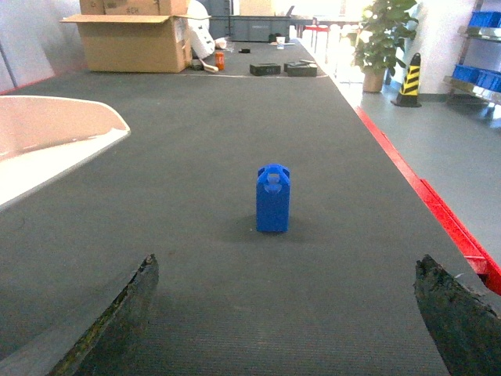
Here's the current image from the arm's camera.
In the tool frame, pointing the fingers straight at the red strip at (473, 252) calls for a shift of 28.8cm to the right and 21.6cm down.
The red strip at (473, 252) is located 44.2cm from the end effector's fingertips.
